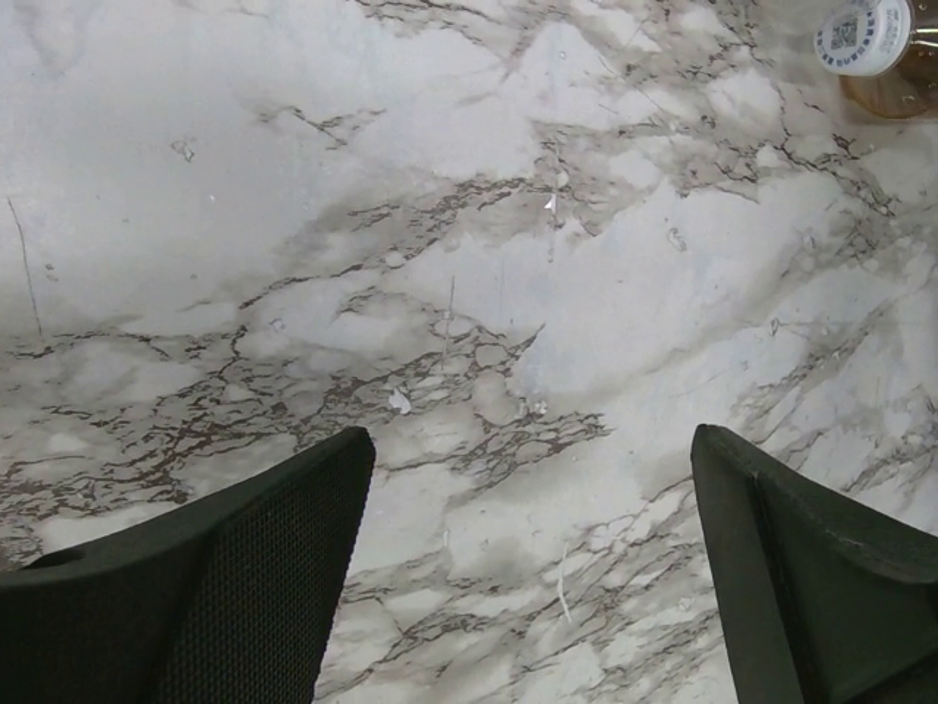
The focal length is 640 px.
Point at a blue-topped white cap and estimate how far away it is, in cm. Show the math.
Position in the image: (863, 33)
Endpoints: (814, 38), (907, 38)
Span in the image = 907 − 814 = 93 px
True span ≈ 3.3 cm
Distance from the camera = focal length × true span ÷ span in the image = 640 × 3.3 ÷ 93 = 22.7 cm
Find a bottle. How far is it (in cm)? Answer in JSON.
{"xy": [928, 57], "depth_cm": 25.2}
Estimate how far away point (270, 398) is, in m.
0.188
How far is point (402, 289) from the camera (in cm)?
20.2
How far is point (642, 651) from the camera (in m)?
0.311
